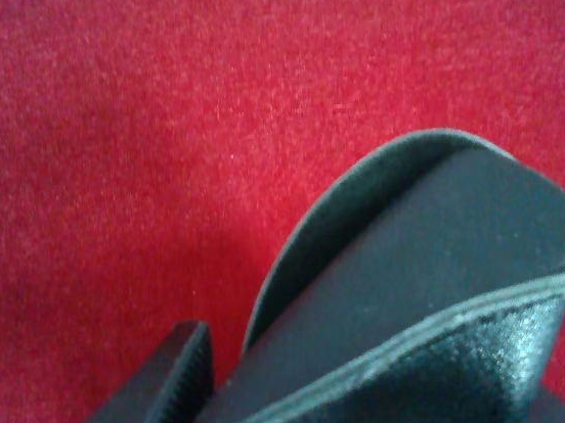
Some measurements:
Measured from the camera, the surface at (x=455, y=372) is 0.072 m away.
The z-distance from the camera to the surface at (x=75, y=214) is 0.186 m.
Looking through the camera, the surface at (x=398, y=343) is about 0.069 m away.
Along the camera's viewing axis, the surface at (x=29, y=375) is 0.182 m out.
The image puts the surface at (x=111, y=15) at a depth of 0.191 m.
The Euclidean distance from the surface at (x=190, y=112) to the surface at (x=268, y=10) measures 0.041 m.
The camera sees the surface at (x=268, y=10) at a depth of 0.196 m.
